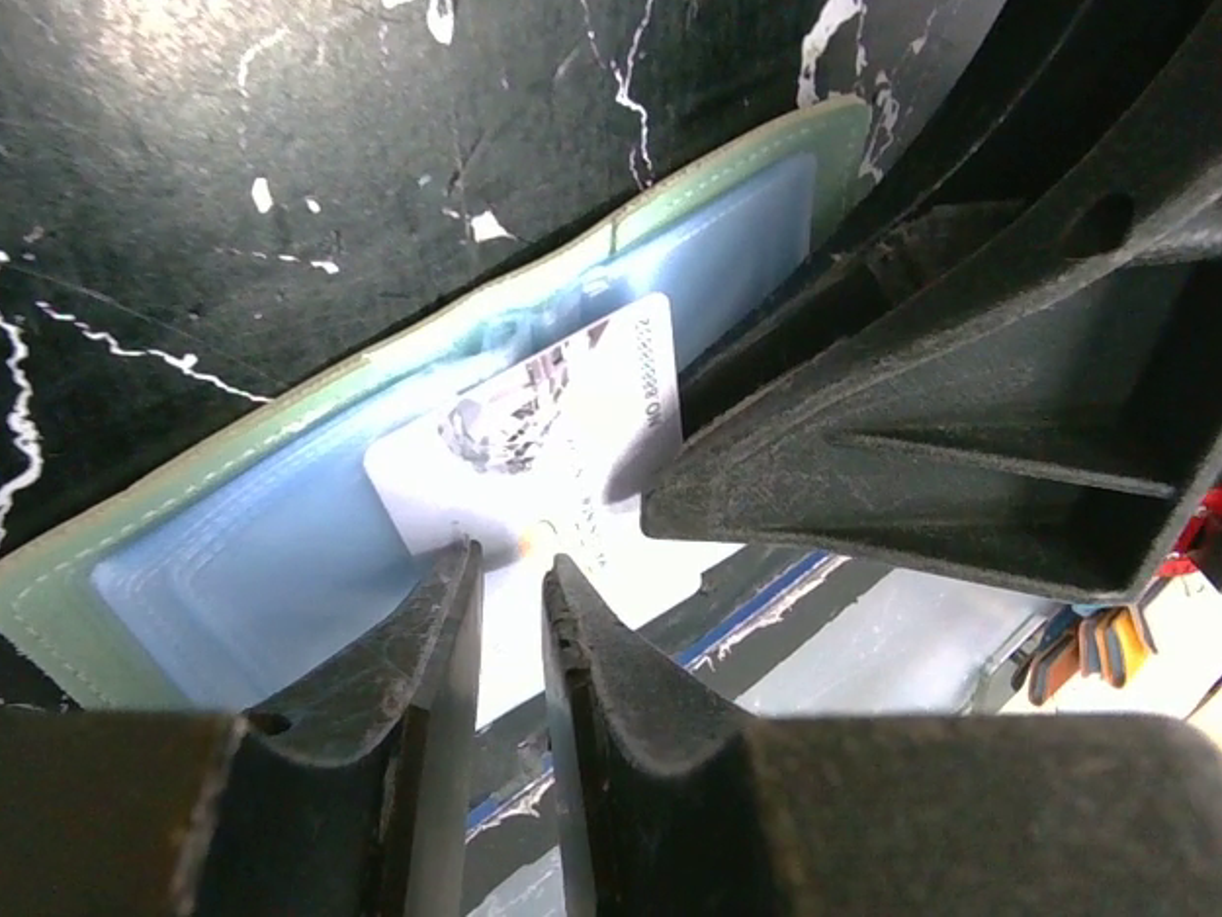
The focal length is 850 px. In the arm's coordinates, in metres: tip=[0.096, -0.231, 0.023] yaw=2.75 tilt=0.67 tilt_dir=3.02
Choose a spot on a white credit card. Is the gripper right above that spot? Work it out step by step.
White credit card: at (519, 468)
Where the gripper would land: (495, 546)
Error right in the picture ≈ 0.006 m
Error up in the picture ≈ 0.015 m
Picture right, in the arm's axes = (cos(yaw), sin(yaw)) = (cos(2.75), sin(2.75)) = (-0.924, 0.382)
Picture up, in the arm's axes = (-sin(yaw), cos(yaw)) = (-0.382, -0.924)
Move = error right * picture right + error up * picture up = 0.006 * (-0.924, 0.382) + 0.015 * (-0.382, -0.924) = (-0.011, -0.012) m
New position = tip + move = (0.096, -0.231) + (-0.011, -0.012) = (0.085, -0.243) m
Length of the move = sqrt((-0.011)^2 + (-0.012)^2) = 0.016 m
Lined up (within 0.02 m)? 0.016 < 0.02, so yes
